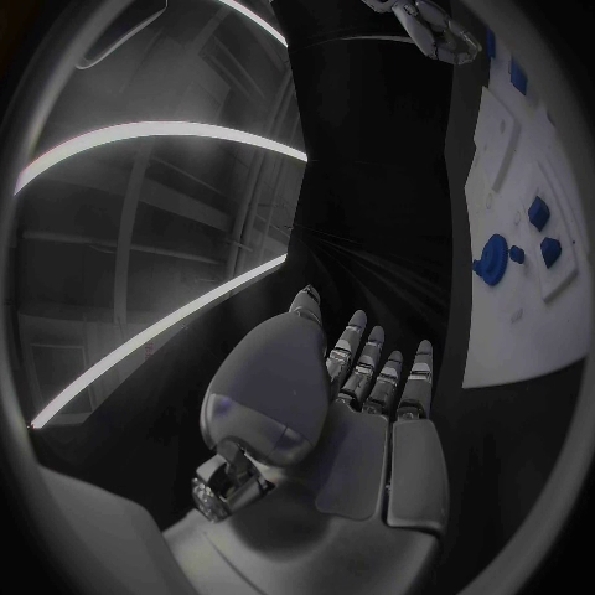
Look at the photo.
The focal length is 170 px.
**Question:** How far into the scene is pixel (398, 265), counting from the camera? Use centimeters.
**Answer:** The camera is 98.8 centimeters from pixel (398, 265).

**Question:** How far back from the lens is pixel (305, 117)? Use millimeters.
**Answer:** It's roughly 1099 millimeters from the lens.

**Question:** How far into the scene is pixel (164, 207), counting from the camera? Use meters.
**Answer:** 1.436 meters.

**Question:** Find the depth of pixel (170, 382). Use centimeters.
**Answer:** I'd estimate 60.1 centimeters.

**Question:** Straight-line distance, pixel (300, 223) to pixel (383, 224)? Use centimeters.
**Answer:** I'd say 75.0 centimeters.

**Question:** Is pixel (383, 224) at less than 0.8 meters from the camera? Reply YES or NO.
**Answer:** NO

